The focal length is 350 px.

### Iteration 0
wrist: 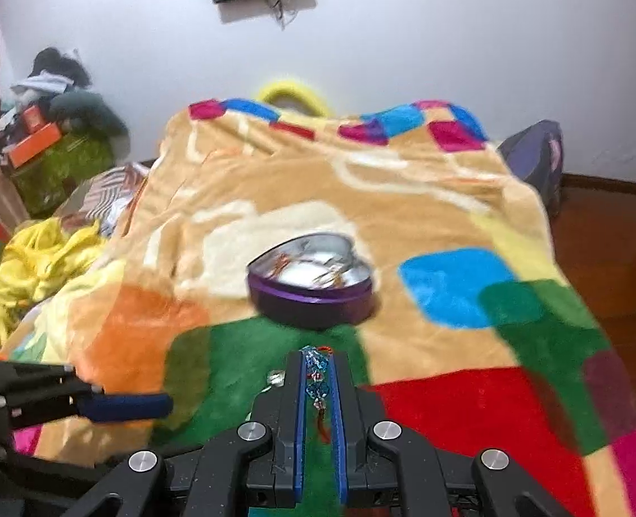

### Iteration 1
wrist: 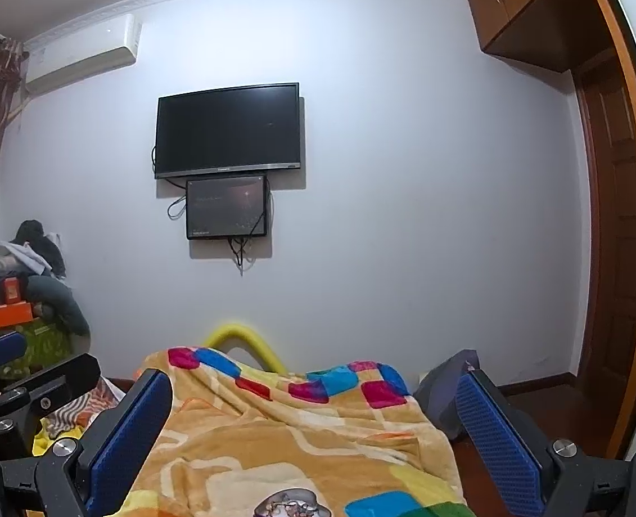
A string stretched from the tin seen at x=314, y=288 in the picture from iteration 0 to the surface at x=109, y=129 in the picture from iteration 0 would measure 1.82 m.
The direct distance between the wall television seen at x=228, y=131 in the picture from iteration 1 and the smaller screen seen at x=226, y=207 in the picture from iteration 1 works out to 0.37 m.
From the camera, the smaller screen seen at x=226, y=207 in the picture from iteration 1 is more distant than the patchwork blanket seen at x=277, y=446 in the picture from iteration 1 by 1.02 m.
